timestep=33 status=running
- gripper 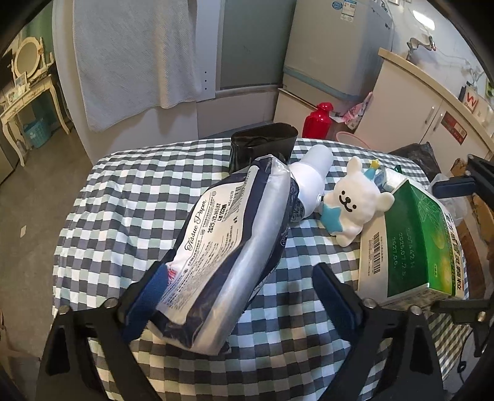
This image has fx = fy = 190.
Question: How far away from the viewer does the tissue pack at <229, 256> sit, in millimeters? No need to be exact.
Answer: Approx. 83 mm.

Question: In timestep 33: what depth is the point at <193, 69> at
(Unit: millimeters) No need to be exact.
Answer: Approx. 674 mm.

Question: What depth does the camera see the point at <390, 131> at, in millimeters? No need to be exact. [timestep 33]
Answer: Approx. 689 mm.

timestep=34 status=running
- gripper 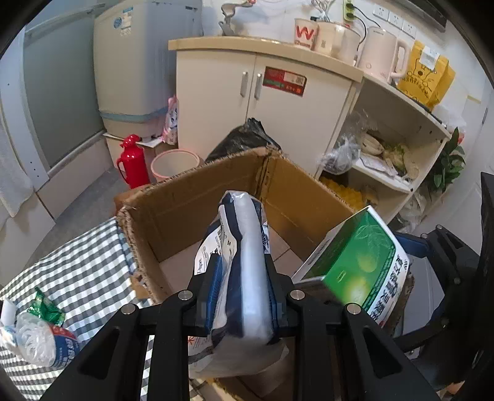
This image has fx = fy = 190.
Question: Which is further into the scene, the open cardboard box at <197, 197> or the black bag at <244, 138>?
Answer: The black bag.

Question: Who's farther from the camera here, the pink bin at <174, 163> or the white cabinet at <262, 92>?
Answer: The pink bin.

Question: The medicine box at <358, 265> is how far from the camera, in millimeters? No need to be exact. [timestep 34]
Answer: Approx. 117 mm.

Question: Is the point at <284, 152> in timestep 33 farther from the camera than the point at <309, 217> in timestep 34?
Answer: No.

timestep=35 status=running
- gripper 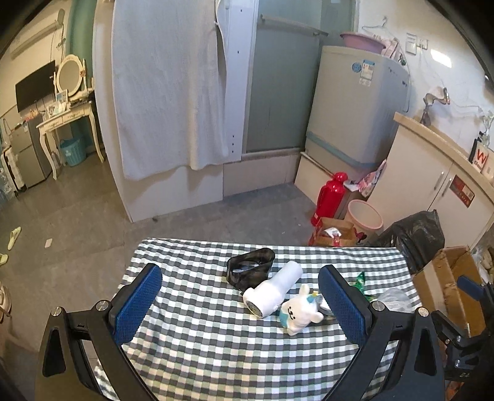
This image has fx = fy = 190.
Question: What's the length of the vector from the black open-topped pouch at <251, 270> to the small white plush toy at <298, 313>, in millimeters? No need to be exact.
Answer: Approx. 92 mm.

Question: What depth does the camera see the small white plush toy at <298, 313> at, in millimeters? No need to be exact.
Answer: Approx. 207 mm.

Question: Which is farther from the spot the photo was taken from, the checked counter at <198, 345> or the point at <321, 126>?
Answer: The point at <321, 126>.

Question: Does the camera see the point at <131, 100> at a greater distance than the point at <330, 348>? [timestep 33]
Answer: Yes.

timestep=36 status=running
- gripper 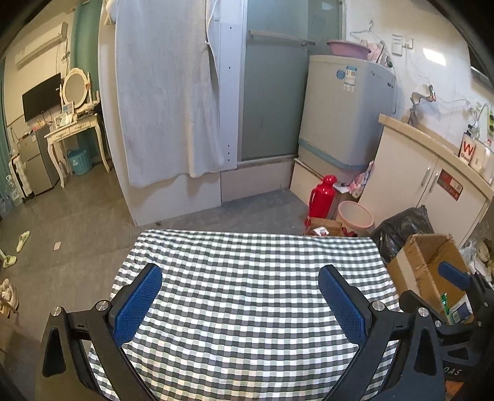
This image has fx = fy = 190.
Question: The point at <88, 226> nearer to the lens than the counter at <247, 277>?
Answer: No.

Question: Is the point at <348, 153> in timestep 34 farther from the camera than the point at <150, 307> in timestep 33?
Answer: Yes.

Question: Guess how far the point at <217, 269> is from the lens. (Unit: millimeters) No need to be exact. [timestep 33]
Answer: Approx. 81 mm.

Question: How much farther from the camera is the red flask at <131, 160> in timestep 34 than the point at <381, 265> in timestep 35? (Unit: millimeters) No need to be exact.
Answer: 464 mm.

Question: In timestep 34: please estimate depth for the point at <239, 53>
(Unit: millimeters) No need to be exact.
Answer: Approx. 501 mm.

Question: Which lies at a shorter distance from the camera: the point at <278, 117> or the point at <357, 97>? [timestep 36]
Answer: The point at <357, 97>.

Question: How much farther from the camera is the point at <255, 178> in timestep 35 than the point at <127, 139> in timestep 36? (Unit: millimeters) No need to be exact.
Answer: 536 mm.

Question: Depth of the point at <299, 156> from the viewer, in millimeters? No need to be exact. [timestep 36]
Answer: Approx. 1307 mm.

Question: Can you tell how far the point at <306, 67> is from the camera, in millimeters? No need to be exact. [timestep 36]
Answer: Approx. 947 mm.

